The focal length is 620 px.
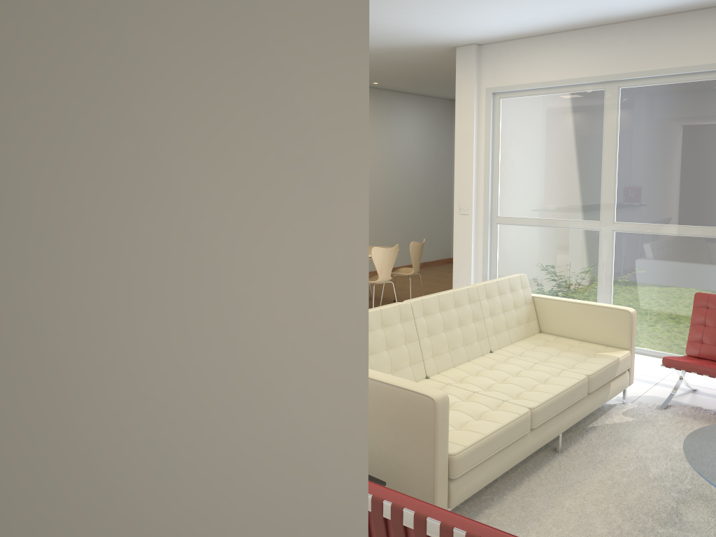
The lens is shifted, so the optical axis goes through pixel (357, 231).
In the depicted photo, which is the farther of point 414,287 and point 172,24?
point 414,287

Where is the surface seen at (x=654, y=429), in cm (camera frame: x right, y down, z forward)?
(202, 135, 422)

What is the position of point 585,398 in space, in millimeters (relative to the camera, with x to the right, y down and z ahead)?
(1485, 1089, 4038)

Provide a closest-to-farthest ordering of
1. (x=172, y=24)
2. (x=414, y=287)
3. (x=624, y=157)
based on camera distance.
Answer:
(x=172, y=24) < (x=624, y=157) < (x=414, y=287)

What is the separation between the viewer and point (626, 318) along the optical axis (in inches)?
182

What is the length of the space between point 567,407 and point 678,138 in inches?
125

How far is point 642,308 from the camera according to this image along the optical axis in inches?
236

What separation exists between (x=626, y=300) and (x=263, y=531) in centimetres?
649

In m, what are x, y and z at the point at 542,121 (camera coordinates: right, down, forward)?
(1.96, -1.17, 6.57)

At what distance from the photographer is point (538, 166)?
663 centimetres

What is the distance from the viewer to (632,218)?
6.01 m

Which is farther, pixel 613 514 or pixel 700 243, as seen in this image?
pixel 700 243

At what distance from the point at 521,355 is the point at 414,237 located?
6.97 m

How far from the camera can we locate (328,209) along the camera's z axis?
236 millimetres

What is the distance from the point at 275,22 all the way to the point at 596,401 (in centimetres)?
442

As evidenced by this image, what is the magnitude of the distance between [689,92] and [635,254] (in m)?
1.56

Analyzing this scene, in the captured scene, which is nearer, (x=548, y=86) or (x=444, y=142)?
(x=548, y=86)

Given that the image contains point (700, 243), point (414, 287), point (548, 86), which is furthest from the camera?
point (414, 287)

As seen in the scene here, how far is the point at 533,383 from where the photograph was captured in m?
3.88

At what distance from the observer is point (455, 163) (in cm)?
715

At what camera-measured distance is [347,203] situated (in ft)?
0.80

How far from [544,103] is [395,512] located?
557 centimetres

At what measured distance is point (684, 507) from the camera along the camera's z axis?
10.6 ft
